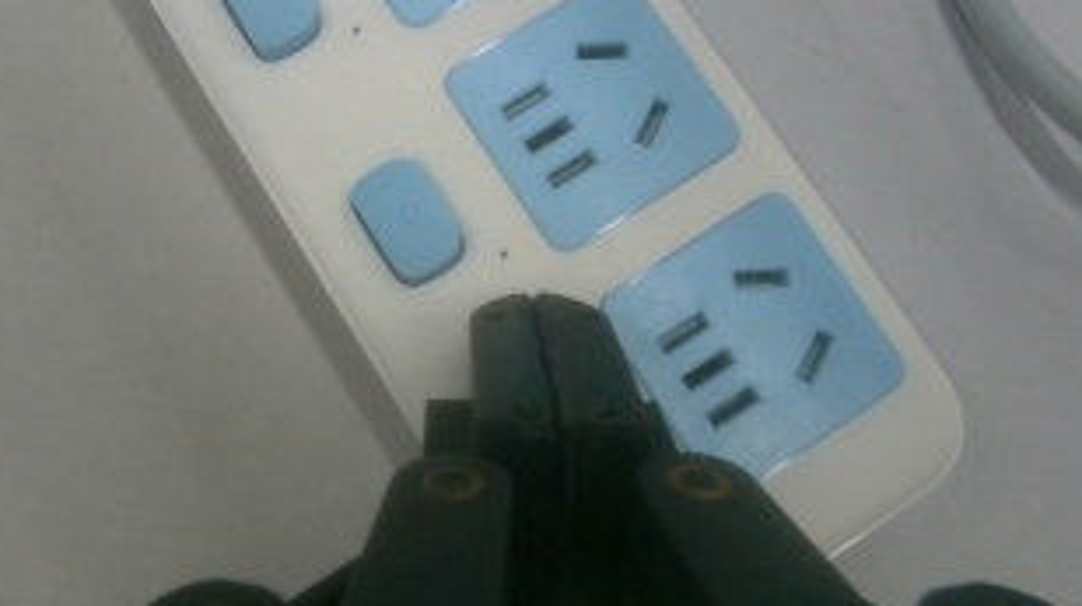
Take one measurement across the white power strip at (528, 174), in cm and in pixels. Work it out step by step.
Actual span ≈ 7.0 cm
Edges: (337, 310), (709, 47)
Span in pixels = sqrt((709 - 337)^2 + (310 - 47)^2) = 456 px
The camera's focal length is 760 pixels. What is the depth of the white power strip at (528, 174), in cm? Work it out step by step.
Depth = focal length * actual span / span in pixels = 760 * 7.0 / 456 = 11.7 cm
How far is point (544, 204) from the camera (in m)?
0.11
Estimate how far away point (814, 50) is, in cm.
14.8
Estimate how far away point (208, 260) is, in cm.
14.2
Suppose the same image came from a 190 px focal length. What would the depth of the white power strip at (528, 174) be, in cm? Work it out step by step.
Depth = focal length * actual span / span in pixels = 190 * 7.0 / 456 = 2.9 cm
